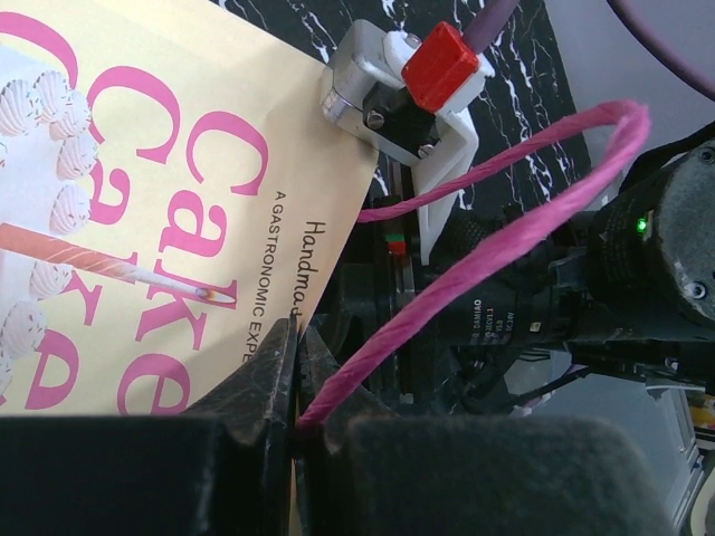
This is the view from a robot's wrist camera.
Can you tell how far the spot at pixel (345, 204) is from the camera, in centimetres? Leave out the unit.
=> 18.0
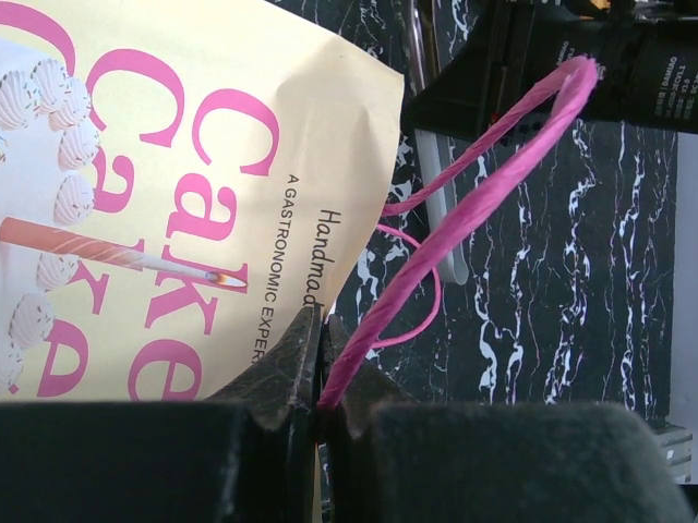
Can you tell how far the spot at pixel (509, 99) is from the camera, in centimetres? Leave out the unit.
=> 30.4
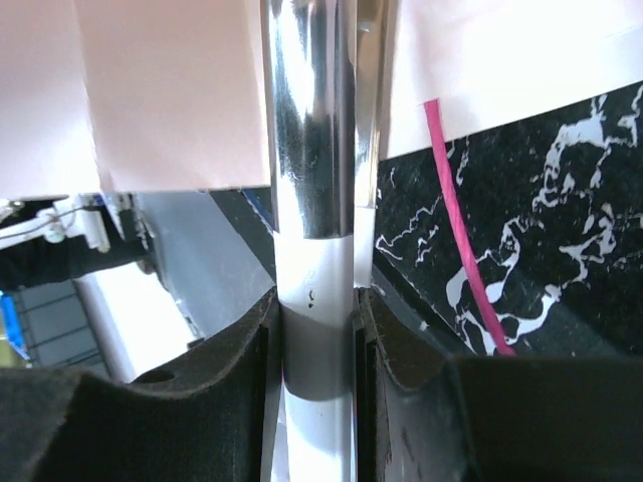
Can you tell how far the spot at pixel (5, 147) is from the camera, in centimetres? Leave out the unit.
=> 11.8
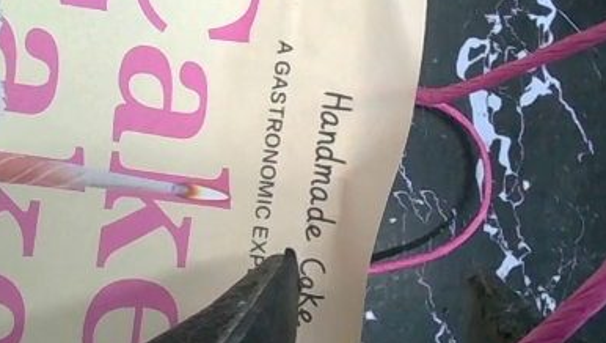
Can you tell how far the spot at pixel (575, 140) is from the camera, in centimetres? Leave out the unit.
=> 32.4
